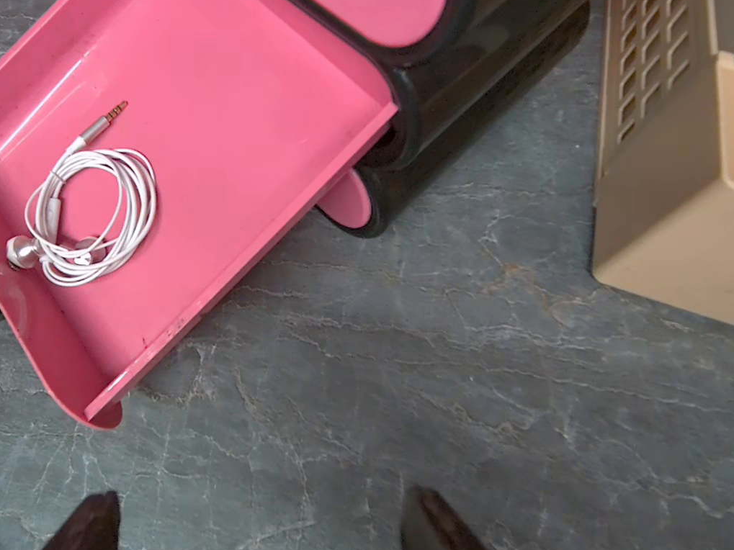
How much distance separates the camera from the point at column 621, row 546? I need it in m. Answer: Around 0.253 m.
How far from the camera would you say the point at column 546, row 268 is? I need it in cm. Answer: Around 30.5 cm.
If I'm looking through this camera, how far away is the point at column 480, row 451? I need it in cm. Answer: Around 25.6 cm.
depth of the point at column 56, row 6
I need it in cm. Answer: Around 21.5 cm.
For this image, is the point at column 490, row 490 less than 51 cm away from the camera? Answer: Yes.
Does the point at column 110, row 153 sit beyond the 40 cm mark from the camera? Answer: No.
